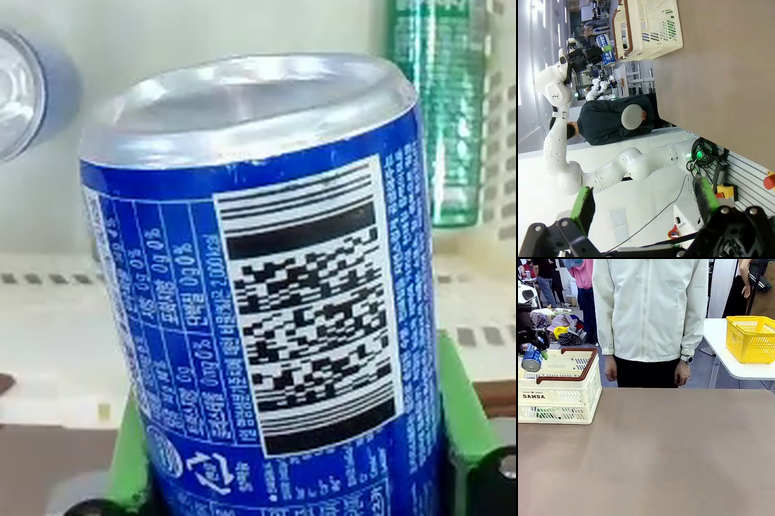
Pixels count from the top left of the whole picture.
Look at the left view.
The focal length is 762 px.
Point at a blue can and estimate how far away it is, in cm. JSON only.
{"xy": [281, 359], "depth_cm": 9.8}
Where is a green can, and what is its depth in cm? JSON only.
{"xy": [441, 93], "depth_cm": 35.8}
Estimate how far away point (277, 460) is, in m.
0.101
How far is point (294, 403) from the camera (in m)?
0.099
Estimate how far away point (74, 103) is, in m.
0.383
